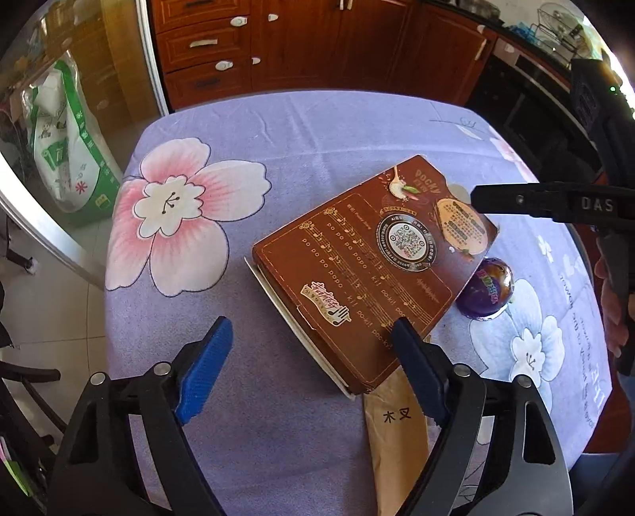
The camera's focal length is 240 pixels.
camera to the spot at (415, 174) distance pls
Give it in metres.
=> 0.179
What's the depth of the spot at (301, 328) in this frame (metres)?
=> 0.121
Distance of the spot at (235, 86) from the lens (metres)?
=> 0.935
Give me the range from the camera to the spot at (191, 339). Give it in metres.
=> 0.129
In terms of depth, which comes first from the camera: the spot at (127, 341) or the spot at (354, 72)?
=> spot at (127, 341)
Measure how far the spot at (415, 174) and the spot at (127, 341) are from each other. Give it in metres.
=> 0.247
